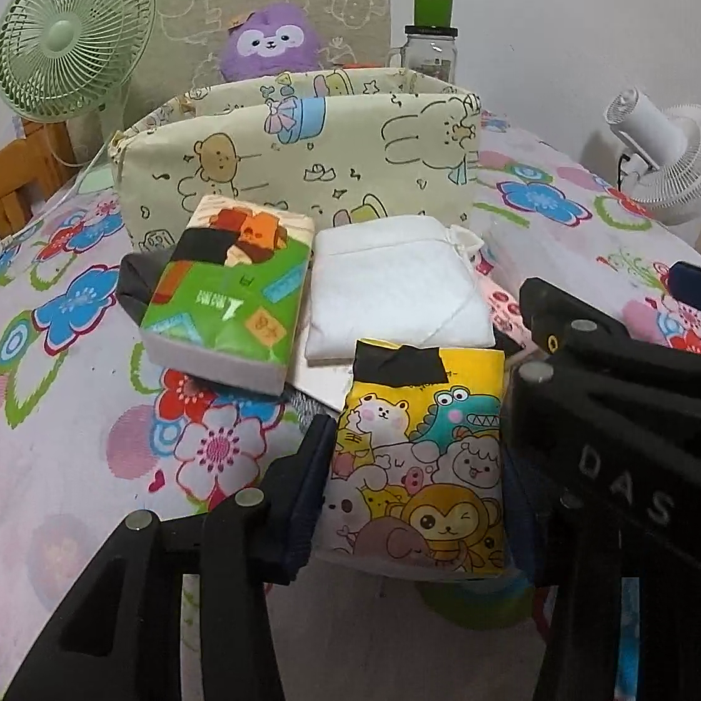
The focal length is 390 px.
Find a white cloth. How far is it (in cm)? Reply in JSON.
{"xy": [395, 279], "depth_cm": 15.0}
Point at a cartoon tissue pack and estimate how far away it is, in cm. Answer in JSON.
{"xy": [221, 315], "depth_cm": 11.4}
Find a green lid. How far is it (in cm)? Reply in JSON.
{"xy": [433, 10], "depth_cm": 37.8}
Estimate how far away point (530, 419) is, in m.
0.07
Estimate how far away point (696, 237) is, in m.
1.01
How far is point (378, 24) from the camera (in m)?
0.47
